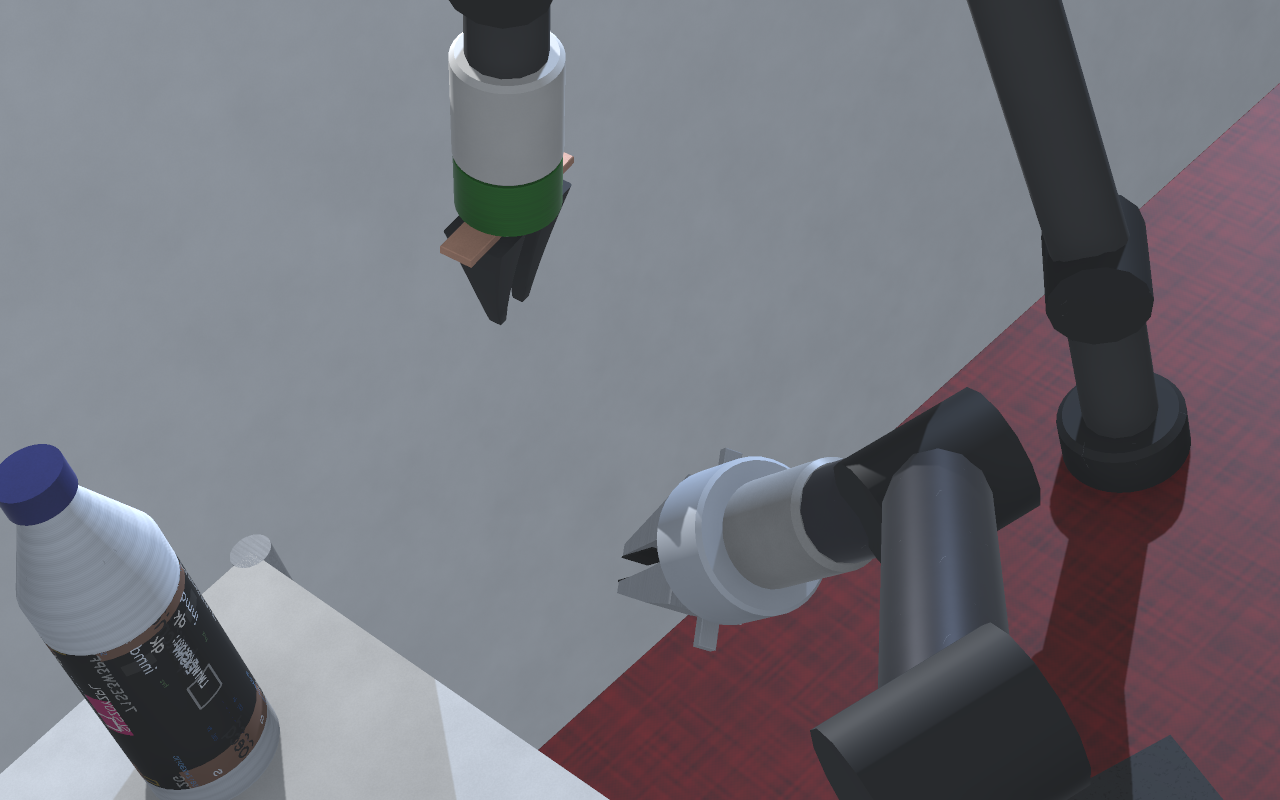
In this image, the depth of the bottle at pixel (134, 633) is roughly 0.9 meters.
The actual distance between the point at (97, 499) and the point at (342, 323) is close to 0.6 meters.
A straight line from the bottle at pixel (134, 633) to the point at (1138, 352) would be 0.6 meters long.
Ranking the point at (97, 499) and the point at (300, 254) by depth, the farther comes out as the point at (300, 254).
The distance from the camera to the point at (1102, 488) is 1.3 meters.
